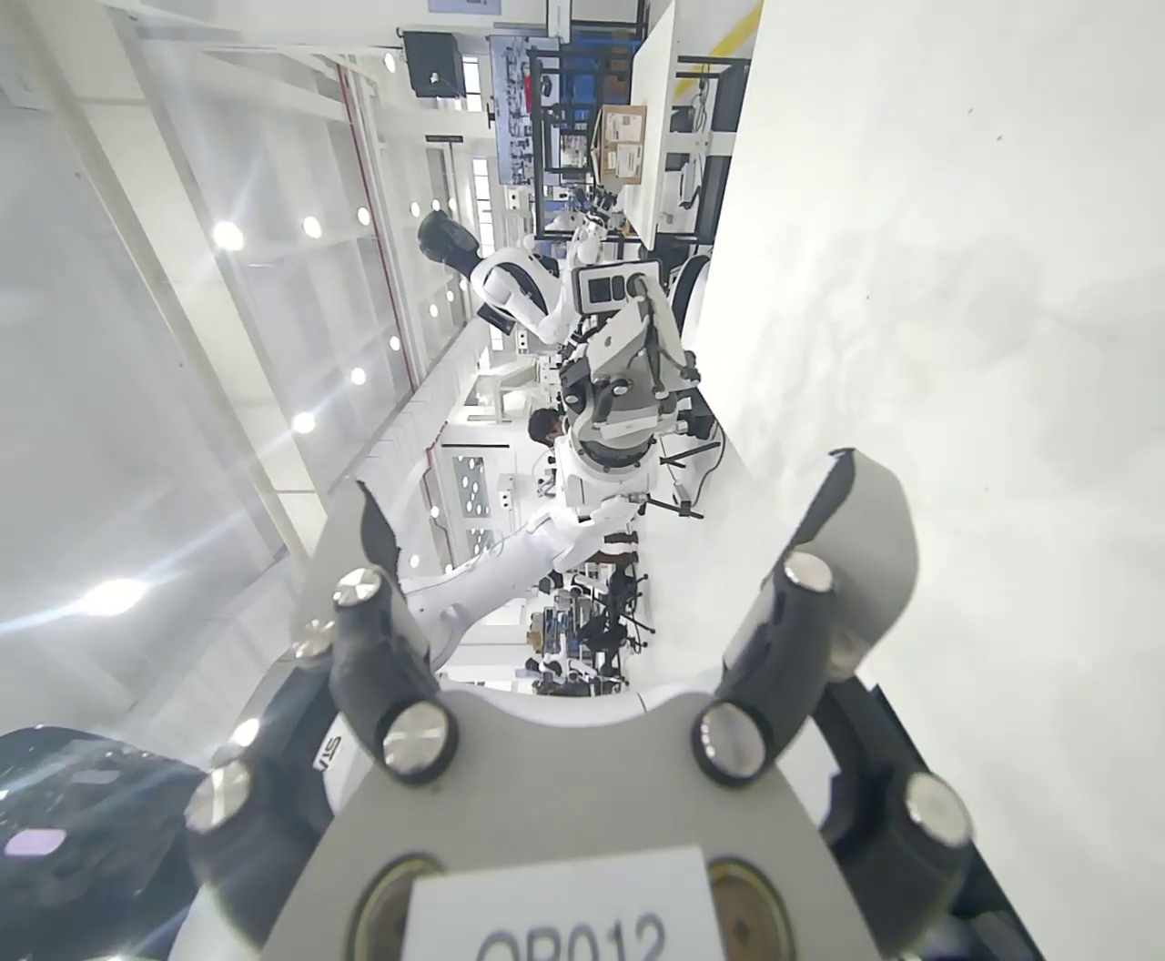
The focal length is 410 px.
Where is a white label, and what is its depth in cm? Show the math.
Pixel: (629, 905)
Opposite edges: (410, 904), (712, 904)
Apparent span = 712 - 410 = 302 px
Real span ~ 3.2 cm
Depth = focal length * real span / apparent span = 410 * 3.2 / 302 = 4.3 cm
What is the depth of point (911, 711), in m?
0.227
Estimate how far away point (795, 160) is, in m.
0.358
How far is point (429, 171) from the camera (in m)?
5.149
